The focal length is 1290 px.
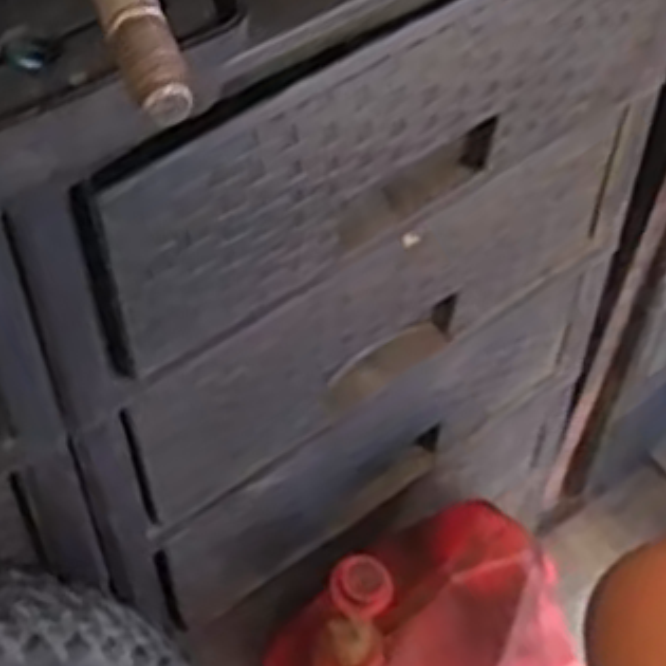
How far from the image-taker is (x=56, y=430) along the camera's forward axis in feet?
1.83

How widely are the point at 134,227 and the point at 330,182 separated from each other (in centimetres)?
9.2

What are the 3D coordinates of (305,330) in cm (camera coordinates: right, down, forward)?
(-1.3, -0.1, 63.2)

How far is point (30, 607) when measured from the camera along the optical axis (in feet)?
1.86

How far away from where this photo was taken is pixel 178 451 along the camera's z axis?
0.64 meters

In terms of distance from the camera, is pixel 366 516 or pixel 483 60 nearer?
pixel 483 60

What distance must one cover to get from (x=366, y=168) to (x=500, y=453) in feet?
1.45

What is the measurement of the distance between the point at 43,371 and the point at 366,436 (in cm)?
31.0

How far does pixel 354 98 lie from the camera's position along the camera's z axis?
50.0 cm

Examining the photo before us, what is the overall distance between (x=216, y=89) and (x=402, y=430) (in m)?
0.42

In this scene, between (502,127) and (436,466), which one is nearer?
(502,127)

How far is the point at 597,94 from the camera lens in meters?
0.63

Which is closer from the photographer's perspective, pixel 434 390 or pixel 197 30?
pixel 197 30

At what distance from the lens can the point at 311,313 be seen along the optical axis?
24.56 inches

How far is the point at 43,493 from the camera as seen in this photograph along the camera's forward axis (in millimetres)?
587

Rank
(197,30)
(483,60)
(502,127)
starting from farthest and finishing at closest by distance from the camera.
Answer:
1. (502,127)
2. (483,60)
3. (197,30)

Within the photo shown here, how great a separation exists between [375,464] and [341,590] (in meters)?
0.13

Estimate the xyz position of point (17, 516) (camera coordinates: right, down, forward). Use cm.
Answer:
(-14.1, 8.1, 59.1)

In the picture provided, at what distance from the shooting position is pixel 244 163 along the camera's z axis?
0.49 metres

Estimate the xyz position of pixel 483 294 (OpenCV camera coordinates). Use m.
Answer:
(0.087, -0.022, 0.747)

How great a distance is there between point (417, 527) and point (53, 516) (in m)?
0.34

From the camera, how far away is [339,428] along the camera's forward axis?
0.77m

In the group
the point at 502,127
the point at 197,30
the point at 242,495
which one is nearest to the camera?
the point at 197,30
